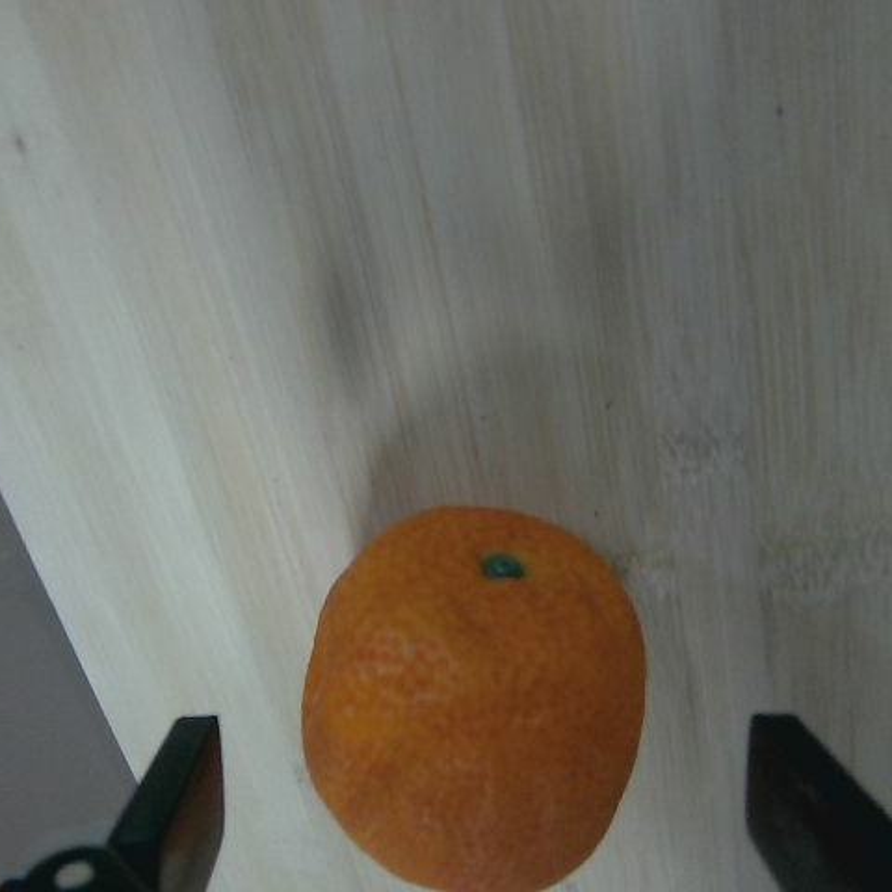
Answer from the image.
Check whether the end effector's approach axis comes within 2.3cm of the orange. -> Yes
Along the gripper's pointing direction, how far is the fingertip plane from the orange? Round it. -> 1cm
